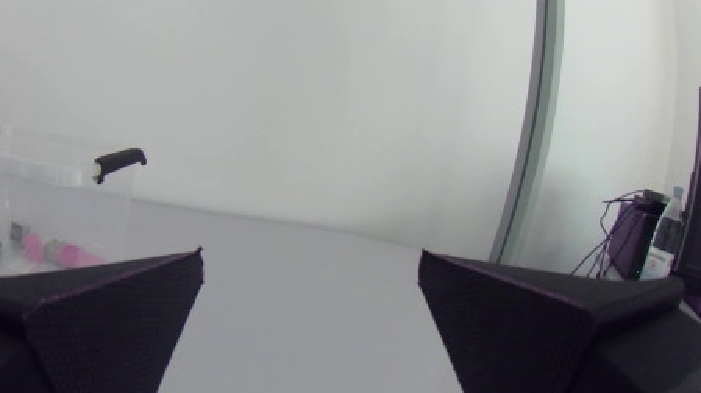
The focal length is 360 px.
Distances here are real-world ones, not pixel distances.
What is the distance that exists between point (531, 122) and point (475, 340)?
28.24 inches

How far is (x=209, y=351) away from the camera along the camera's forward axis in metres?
0.329

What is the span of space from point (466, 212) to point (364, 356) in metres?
0.643

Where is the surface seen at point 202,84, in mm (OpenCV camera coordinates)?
(-317, -239, 690)

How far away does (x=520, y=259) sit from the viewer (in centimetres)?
106.5

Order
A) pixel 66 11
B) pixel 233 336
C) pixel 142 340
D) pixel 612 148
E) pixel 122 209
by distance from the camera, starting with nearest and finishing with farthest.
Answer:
pixel 142 340, pixel 122 209, pixel 233 336, pixel 66 11, pixel 612 148

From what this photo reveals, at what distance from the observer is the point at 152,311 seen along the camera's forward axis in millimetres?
68

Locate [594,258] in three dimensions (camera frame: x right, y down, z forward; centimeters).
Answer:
(94.3, 25.3, 112.4)

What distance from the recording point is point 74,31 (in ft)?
1.863

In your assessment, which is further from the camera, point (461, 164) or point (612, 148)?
point (612, 148)

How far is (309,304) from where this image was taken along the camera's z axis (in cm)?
47.8

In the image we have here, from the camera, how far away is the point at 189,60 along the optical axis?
2.190ft

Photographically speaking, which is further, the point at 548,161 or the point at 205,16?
the point at 548,161

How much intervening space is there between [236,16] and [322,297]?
0.595 metres

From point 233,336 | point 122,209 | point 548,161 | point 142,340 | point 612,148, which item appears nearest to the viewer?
point 142,340

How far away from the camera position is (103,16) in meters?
0.581

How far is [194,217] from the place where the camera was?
0.698m

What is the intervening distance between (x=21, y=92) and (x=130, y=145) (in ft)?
1.177

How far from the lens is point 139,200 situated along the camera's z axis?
0.708 meters

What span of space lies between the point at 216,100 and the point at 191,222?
0.874ft

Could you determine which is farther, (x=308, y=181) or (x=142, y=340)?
(x=308, y=181)

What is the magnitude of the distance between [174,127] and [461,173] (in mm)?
713

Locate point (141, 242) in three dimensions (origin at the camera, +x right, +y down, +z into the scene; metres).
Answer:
(-0.347, 0.084, 0.520)
